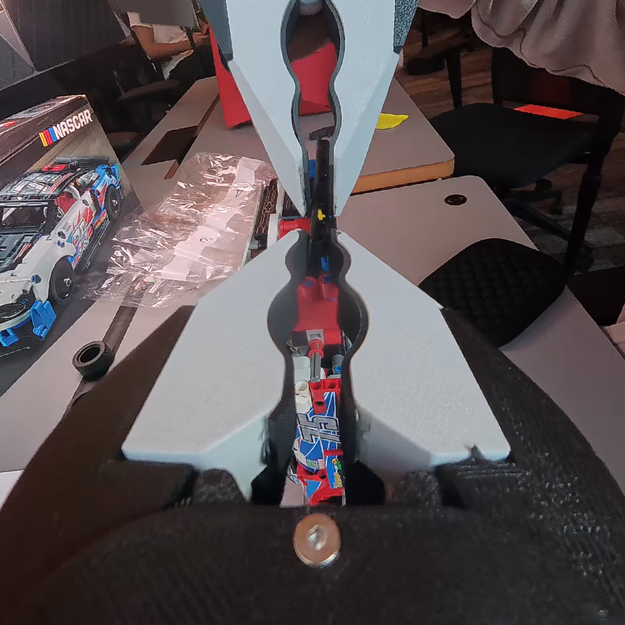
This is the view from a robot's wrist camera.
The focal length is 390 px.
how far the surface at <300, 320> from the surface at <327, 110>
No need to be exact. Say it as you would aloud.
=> Ninety-six centimetres.
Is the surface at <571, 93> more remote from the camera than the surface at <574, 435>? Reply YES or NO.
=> YES.
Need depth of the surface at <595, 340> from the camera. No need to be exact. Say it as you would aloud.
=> Forty-one centimetres.
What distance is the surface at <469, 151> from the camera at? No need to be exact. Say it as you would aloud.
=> One hundred twenty centimetres.
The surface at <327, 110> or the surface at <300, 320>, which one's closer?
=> The surface at <300, 320>.
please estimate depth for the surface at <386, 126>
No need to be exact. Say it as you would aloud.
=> Eighty-three centimetres.
